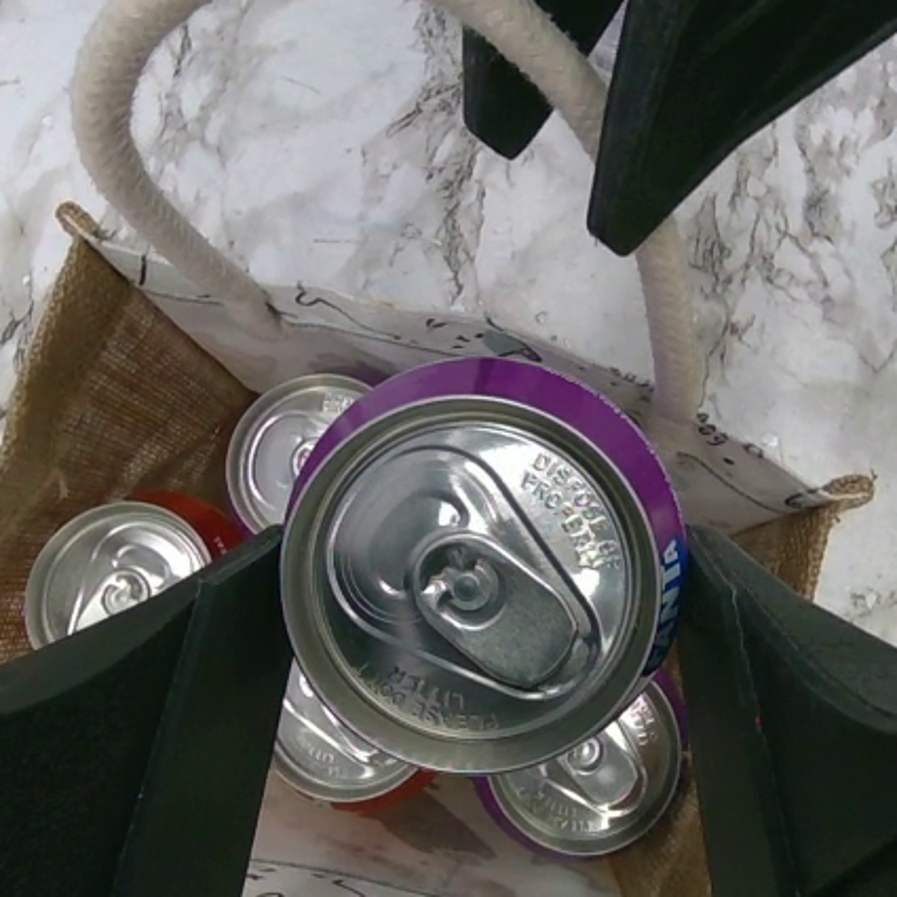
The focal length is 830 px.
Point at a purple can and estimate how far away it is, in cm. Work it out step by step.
Position in the image: (484, 560)
Endpoints: (451, 769), (514, 362)
Span in pixels = √((514 - 451)² + (769 - 362)²) = 412 px
Real span ≈ 5.9 cm
Distance = focal length × real span / span in pixels = 830 × 5.9 / 412 = 11.9 cm
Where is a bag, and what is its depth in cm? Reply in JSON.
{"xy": [150, 353], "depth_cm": 25.6}
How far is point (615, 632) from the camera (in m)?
0.114
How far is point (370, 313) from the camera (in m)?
0.226
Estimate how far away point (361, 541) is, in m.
0.117
